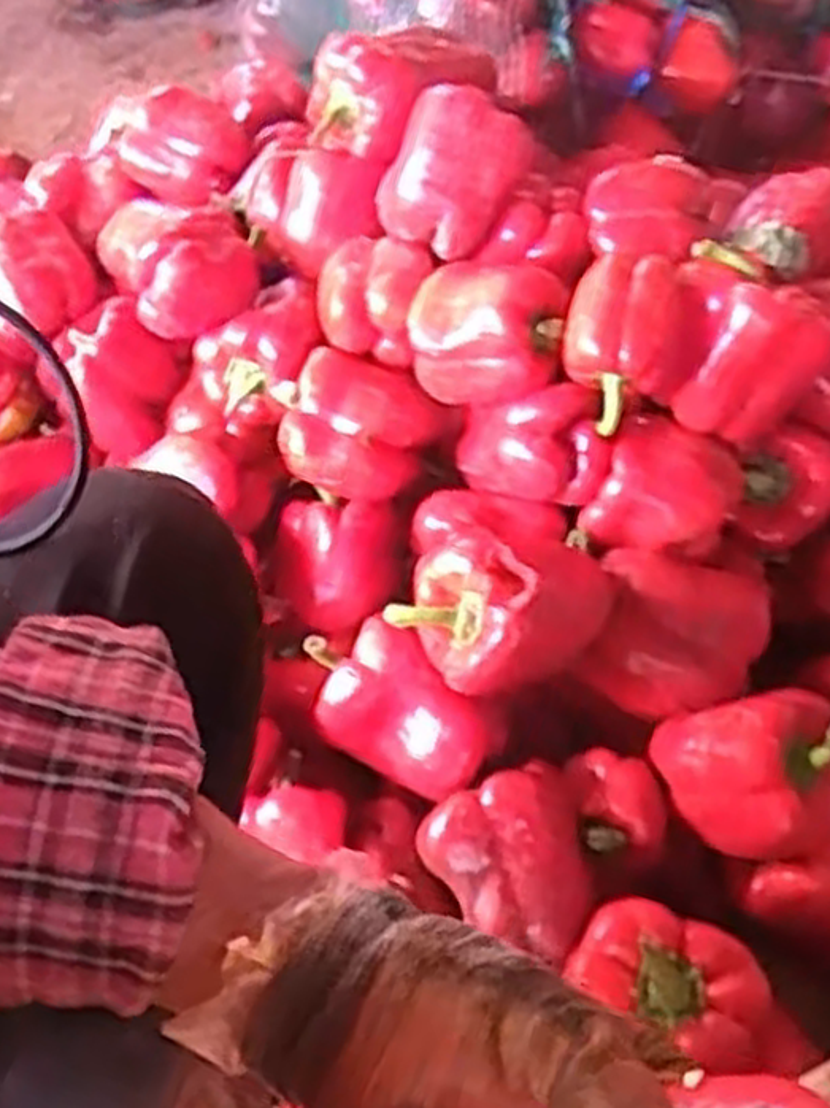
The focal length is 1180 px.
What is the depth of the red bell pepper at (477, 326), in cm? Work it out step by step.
Endpoints: (405, 328), (561, 328)
Actual span ~ 10.3 cm
Span in the image = 561 - 405 = 156 px
Distance = focal length * actual span / span in the image = 1180 * 10.3 / 156 = 77.9 cm
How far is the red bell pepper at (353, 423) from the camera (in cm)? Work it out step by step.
Endpoints: (298, 375), (443, 437)
Actual span ~ 10.9 cm
Span in the image = sqrt((443 - 298)**2 + (437 - 375)**2) = 158 px
Distance = focal length * actual span / span in the image = 1180 * 10.9 / 158 = 81.4 cm
